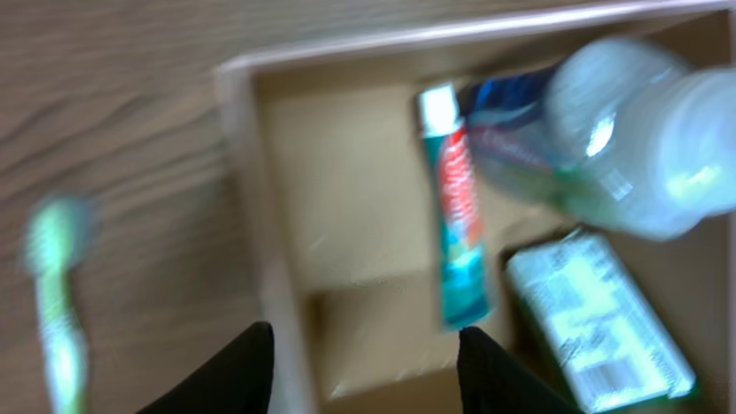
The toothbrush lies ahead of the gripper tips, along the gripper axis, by 10 cm.
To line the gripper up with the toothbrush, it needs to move 16 cm left.
